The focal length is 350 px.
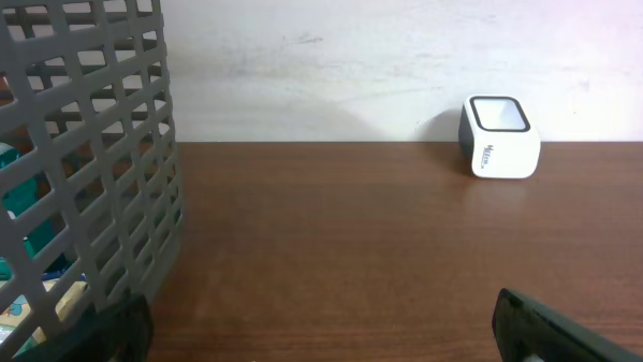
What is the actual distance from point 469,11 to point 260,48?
0.33m

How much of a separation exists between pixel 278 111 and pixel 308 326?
417 mm

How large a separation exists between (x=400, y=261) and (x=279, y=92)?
37.5 cm

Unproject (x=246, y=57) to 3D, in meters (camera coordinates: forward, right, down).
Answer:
(0.579, -0.124, -0.204)

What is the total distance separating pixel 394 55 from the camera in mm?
565

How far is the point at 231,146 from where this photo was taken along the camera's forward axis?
2.047ft

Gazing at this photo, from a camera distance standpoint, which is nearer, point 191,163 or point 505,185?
point 505,185

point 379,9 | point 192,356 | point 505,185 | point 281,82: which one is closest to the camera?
point 192,356

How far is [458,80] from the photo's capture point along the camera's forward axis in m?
0.58

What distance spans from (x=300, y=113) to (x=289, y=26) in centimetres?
14.3

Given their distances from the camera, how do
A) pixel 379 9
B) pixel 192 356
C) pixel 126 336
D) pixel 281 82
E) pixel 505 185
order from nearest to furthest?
pixel 126 336 < pixel 192 356 < pixel 505 185 < pixel 379 9 < pixel 281 82

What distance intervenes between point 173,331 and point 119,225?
0.12 meters

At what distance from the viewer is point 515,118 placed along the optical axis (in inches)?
20.00

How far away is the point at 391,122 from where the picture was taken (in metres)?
0.62

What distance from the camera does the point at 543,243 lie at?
0.38 meters

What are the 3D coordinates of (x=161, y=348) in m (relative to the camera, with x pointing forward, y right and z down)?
(0.275, -0.128, 0.134)

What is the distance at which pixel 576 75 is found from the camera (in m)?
0.56

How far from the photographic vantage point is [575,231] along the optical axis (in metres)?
0.39

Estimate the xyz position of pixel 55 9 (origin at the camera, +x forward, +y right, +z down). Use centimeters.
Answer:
(16.2, -12.3, -7.9)

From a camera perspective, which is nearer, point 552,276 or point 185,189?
point 552,276

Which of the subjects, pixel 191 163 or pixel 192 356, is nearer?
pixel 192 356

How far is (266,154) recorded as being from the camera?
593 millimetres

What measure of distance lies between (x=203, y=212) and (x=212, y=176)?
9.4cm
